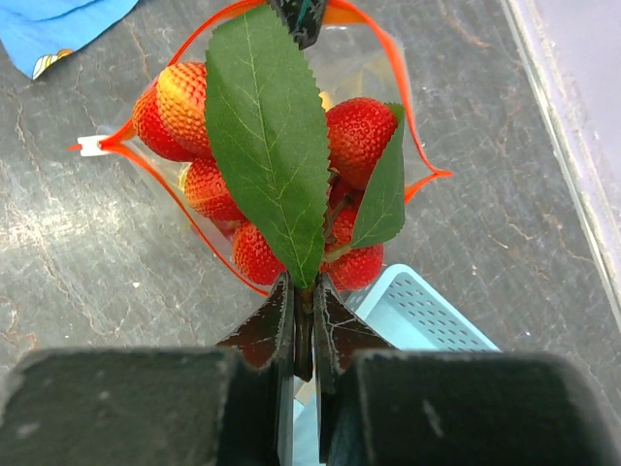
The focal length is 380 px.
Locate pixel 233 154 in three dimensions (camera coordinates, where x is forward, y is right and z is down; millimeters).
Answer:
(112, -23, -23)

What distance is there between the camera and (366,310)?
0.310 m

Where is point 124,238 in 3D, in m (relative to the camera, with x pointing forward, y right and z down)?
(0.339, -0.167, 0.004)

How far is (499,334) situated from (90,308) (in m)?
0.439

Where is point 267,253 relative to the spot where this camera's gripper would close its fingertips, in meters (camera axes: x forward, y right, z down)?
(0.016, -0.017, -0.008)

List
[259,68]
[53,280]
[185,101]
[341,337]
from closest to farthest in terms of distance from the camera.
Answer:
1. [341,337]
2. [259,68]
3. [185,101]
4. [53,280]

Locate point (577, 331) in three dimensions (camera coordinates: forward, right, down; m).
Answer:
(0.495, 0.353, 0.128)

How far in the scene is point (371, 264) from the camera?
0.166m

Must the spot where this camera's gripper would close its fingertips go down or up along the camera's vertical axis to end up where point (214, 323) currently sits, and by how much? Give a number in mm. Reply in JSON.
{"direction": "down", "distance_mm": 66}

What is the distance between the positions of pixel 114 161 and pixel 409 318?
12.97 inches

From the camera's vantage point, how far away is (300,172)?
0.111 metres

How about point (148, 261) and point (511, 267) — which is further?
point (511, 267)

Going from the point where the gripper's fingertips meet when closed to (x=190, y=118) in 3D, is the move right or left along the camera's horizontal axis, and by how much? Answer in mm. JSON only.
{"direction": "left", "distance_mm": 42}

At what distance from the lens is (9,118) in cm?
32.6

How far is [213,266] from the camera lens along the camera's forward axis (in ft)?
1.179

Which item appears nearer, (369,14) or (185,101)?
(185,101)

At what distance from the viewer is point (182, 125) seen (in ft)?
0.463

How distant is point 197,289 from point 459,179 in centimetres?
34.0

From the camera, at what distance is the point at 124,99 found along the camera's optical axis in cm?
36.0

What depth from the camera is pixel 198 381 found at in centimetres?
3.3

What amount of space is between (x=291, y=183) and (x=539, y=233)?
1.640 feet

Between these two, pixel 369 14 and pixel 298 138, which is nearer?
pixel 298 138

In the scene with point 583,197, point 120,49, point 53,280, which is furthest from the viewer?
point 583,197

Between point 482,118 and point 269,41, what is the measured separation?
18.89 inches

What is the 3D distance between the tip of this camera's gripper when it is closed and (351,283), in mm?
29

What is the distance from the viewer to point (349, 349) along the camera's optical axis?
3.03 inches

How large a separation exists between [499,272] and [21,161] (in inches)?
20.37
